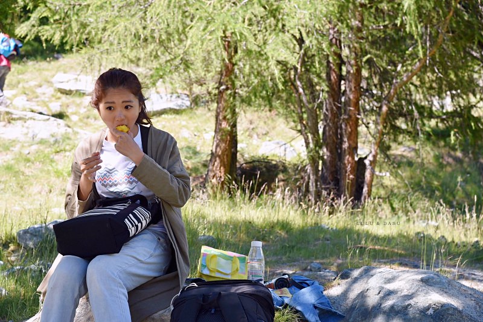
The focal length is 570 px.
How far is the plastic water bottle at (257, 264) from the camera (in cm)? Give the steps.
Endpoints: (256, 240), (256, 280)
Actual size ≈ 25.8 cm
Size in the image = 280 - 240 = 40 px
Depth = focal length · actual size / size in the image = 570 · 25.8 / 40 = 367.6 cm
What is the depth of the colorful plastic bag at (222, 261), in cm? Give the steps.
Endpoints: (198, 262), (247, 262)
Actual size ≈ 29.4 cm
Size in the image = 247 - 198 = 49 px
Depth = focal length · actual size / size in the image = 570 · 29.4 / 49 = 342.0 cm
